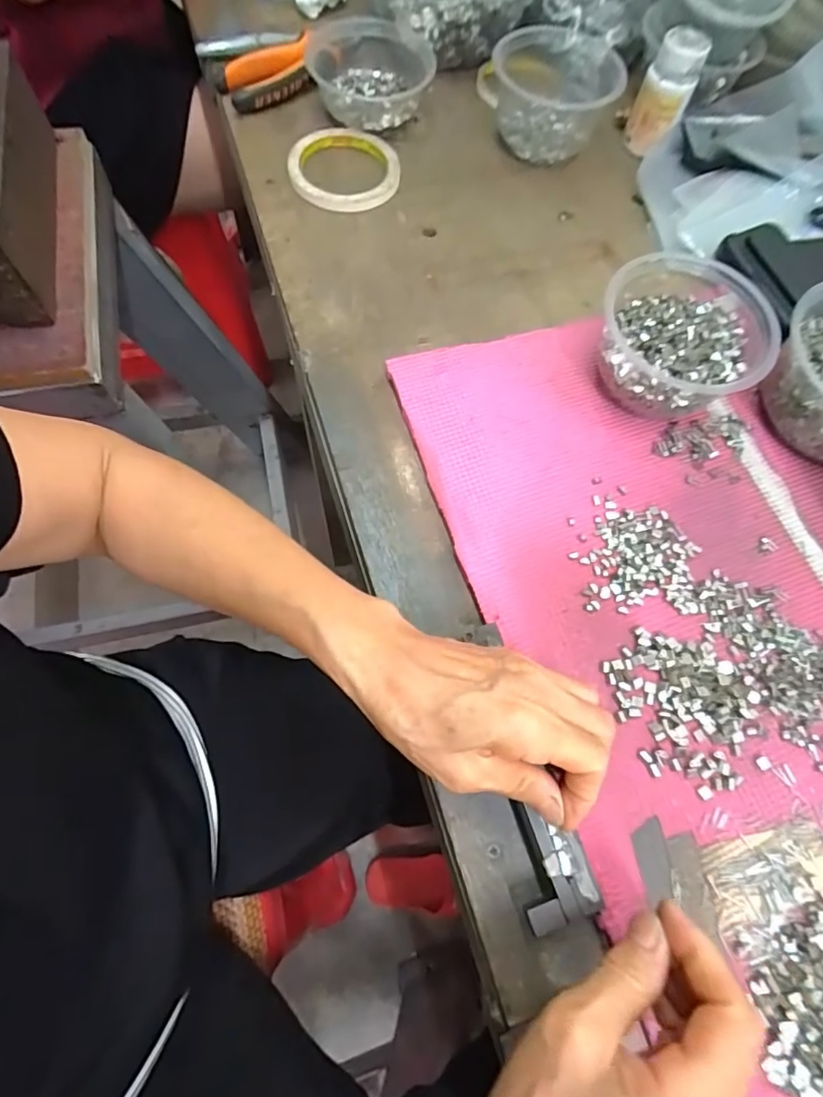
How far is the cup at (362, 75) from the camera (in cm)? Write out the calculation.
Opposite edges: (306, 67), (436, 67)
Real span ~ 12.3 cm
Apparent span = 436 - 306 = 130 px
Focal length ~ 540 px
Depth = focal length * real span / apparent span = 540 * 12.3 / 130 = 51.1 cm
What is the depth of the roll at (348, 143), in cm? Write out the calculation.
Opposite edges: (287, 170), (400, 170)
Real span ~ 10.3 cm
Apparent span = 400 - 287 = 113 px
Depth = focal length * real span / apparent span = 540 * 10.3 / 113 = 49.2 cm
